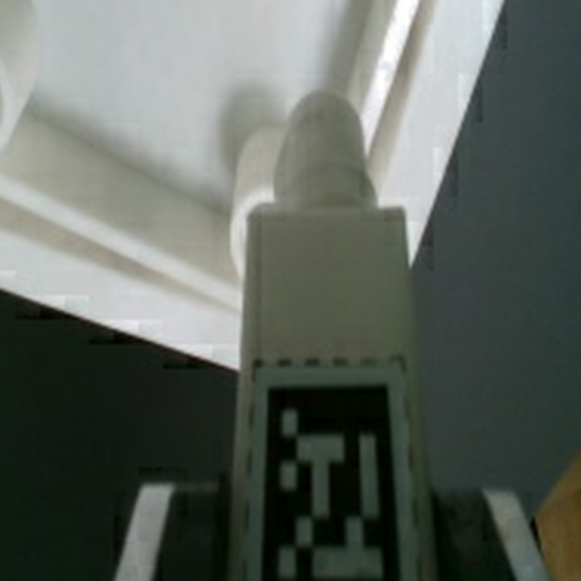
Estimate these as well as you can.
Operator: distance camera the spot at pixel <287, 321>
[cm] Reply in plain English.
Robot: The spot at pixel <287, 321> appears at a camera distance of 8.2 cm.
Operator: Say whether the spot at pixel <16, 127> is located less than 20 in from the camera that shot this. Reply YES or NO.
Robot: YES
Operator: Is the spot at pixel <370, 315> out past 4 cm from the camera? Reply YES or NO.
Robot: YES
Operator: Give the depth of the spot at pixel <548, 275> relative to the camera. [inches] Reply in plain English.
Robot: In this image, the depth of the spot at pixel <548, 275> is roughly 9.3 in.
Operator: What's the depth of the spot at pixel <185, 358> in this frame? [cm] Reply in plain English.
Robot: Seen from the camera, the spot at pixel <185, 358> lies at a depth of 26.4 cm.
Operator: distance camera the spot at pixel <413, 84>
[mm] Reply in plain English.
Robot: The estimated depth of the spot at pixel <413, 84> from the camera is 165 mm.
